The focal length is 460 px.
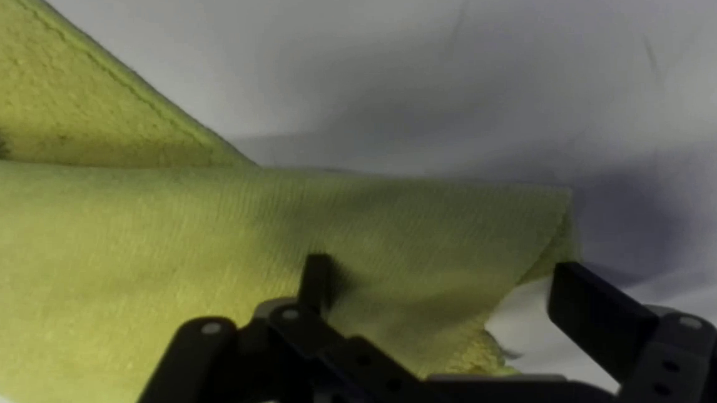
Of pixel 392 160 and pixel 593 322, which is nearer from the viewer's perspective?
pixel 593 322

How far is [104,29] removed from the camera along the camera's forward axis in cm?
16.5

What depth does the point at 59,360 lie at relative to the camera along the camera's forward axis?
162 millimetres

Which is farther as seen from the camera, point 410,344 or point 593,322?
point 410,344

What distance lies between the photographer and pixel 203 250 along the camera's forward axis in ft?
0.511

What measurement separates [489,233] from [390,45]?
0.071m

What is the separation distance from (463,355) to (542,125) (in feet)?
0.276

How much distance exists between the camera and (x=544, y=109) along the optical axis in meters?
0.154

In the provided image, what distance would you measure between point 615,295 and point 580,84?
0.069 meters

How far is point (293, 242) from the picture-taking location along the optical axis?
15.5 centimetres

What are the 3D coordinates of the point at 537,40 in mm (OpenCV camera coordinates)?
(58, -53, 151)

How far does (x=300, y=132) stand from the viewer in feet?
0.531

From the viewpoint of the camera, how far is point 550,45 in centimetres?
15.1

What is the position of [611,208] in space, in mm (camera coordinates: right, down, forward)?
(86, 2, 156)

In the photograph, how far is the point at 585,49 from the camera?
15.0 centimetres

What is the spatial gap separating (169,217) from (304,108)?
5.9 cm

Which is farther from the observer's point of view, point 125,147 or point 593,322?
point 125,147

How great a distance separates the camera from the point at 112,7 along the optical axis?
165 mm

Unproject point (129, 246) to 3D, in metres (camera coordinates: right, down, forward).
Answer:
(-0.078, 0.015, 0.155)

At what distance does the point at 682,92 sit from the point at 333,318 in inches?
5.36

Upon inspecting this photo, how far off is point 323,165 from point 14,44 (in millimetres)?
119
